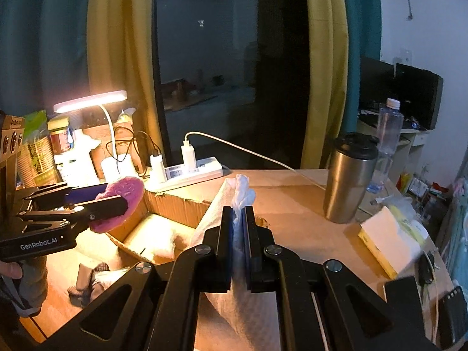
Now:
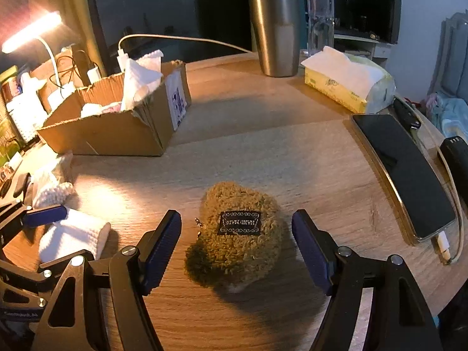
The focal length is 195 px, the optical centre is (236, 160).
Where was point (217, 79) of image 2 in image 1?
[283, 213]
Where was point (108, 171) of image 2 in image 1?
hidden
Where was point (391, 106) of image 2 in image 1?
[417, 262]
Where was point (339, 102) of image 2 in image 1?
[379, 262]
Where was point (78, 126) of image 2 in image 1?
hidden
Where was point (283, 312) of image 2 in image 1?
out of view
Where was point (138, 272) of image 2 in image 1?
on the gripper
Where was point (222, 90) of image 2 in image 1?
[289, 234]
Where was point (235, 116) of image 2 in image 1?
hidden
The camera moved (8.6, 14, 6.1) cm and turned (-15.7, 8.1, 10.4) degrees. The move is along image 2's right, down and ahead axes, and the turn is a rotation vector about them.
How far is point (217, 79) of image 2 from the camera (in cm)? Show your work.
Match in image 1: (283, 213)
Lens distortion: too large to triangulate
Depth ≈ 34.2 cm
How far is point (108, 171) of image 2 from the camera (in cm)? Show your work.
Match in image 1: hidden, so can't triangulate
Depth ≈ 19.7 cm
